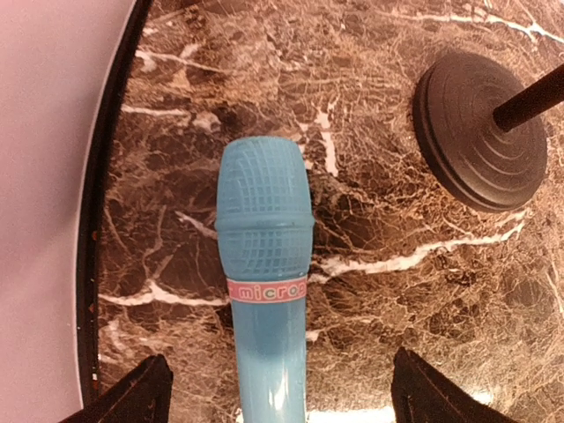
Which one, up or down in the camera frame, makes the tool point straight at the sky-blue plastic toy microphone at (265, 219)? -> up
Left of the end effector or right of it, where's the black stand at (482, 147)? -> right
wrist camera vertical offset from the gripper axis to the black stand at (482, 147)
Give it in centimetres. -> 6.3 up
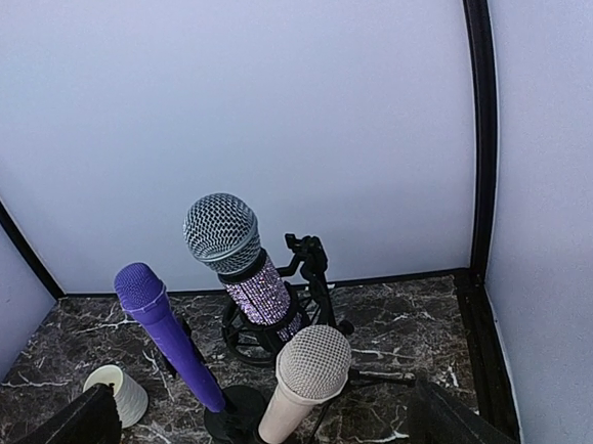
Left of the end effector or right of it, where's the blue cylindrical microphone at (139, 287)? -> left
